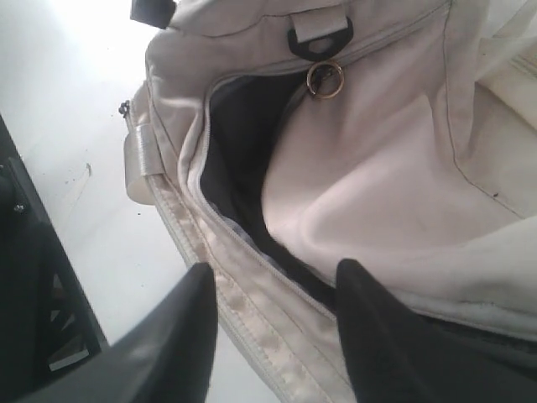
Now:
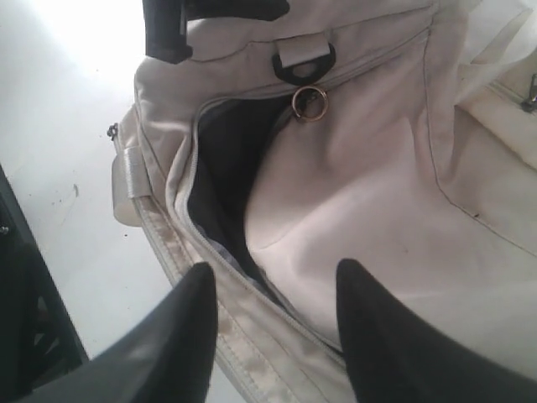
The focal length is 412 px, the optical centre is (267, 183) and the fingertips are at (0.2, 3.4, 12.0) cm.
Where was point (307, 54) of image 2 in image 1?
[324, 29]
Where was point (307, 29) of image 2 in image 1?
[323, 3]
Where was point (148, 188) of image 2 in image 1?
[161, 166]
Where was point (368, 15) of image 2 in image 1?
out of view
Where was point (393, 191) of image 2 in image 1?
[409, 170]
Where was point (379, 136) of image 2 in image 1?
[396, 113]
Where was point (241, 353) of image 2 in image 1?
[255, 330]
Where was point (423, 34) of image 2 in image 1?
[444, 7]
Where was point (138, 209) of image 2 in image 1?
[151, 187]
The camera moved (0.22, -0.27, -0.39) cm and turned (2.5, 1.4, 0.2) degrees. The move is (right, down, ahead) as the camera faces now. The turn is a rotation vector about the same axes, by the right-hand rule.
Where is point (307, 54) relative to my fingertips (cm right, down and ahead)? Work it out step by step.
Match in image 1: (324, 29)
Lens distortion: small
Without the rotation = (324, 29) rotated by (-2.5, -1.4, -0.2) degrees = (312, 49)
Disparity in x = 312 - 307 = 5 px, too small to triangulate
Depth ~ 27.7 cm
Right of the camera = (x - centre x) * depth / focal length = (307 - 267) * 27.7 / 412 = 2.7 cm
Down from the camera = (y - centre y) * depth / focal length = (54 - 183) * 27.7 / 412 = -8.7 cm
From the fingertips = (right, down, depth) - fingertips = (2.7, -8.7, 27.7) - (0.2, 3.4, 12.0) = (2.5, -12.1, 15.7) cm
Is that point where the fingertips would close? no
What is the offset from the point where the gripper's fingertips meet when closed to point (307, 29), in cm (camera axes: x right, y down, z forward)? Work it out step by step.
Match in image 1: (323, 3)
Lens distortion: small
Without the rotation = (323, 3) rotated by (-2.5, -1.4, -0.2) degrees = (311, 24)
Disparity in y = 24 - 29 = -5 px, too small to triangulate
Depth ~ 27.2 cm
Right of the camera = (x - centre x) * depth / focal length = (307 - 267) * 27.2 / 412 = 2.6 cm
Down from the camera = (y - centre y) * depth / focal length = (29 - 183) * 27.2 / 412 = -10.2 cm
From the fingertips = (right, down, depth) - fingertips = (2.6, -10.2, 27.2) - (0.2, 3.4, 12.0) = (2.4, -13.6, 15.2) cm
Is that point where the fingertips would close? no
